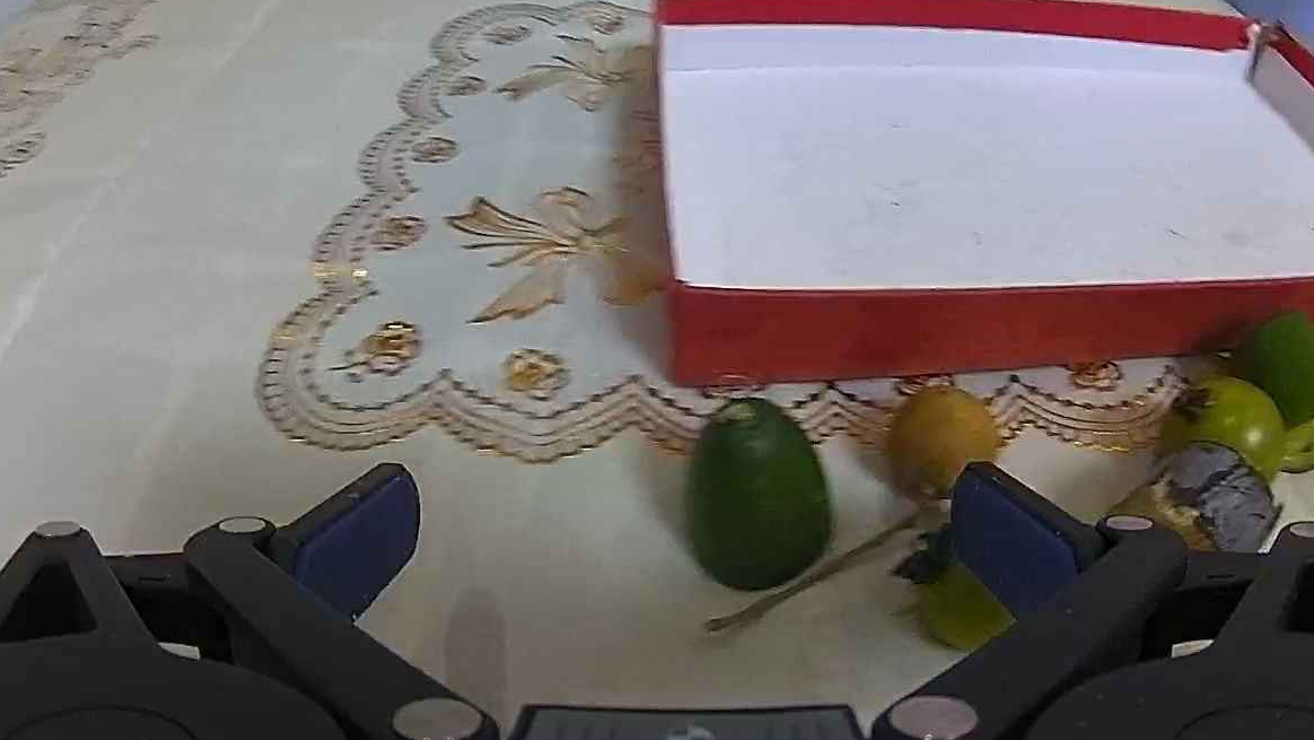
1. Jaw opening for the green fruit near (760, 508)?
2.9 centimetres.
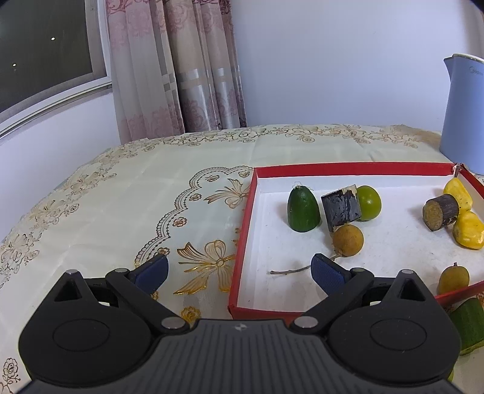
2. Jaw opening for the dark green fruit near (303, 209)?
3.0 centimetres.
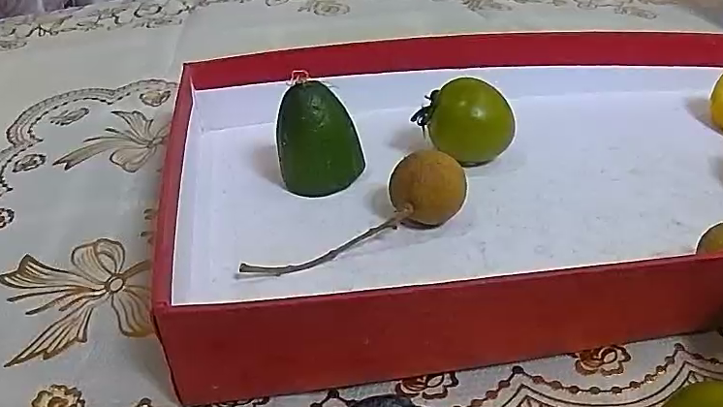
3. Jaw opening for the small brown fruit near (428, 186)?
2.6 centimetres.
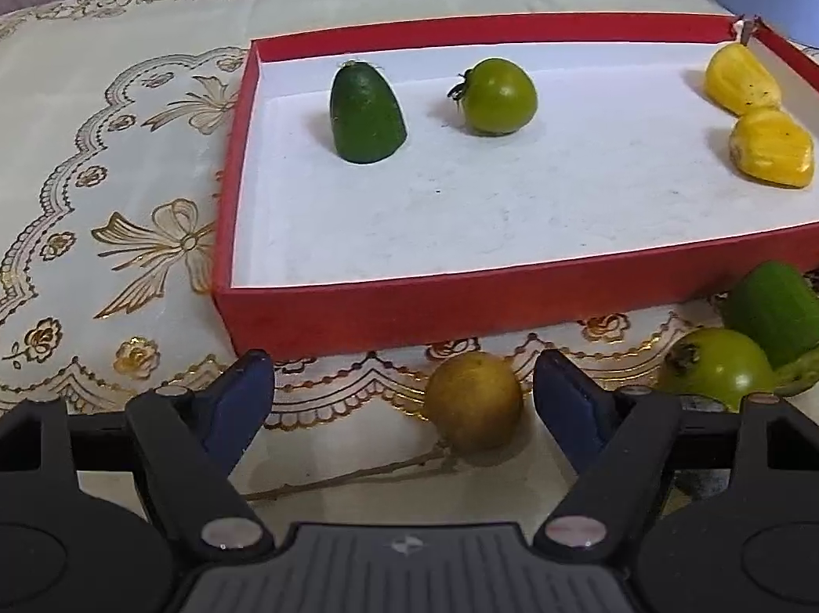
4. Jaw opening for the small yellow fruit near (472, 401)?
2.7 centimetres.
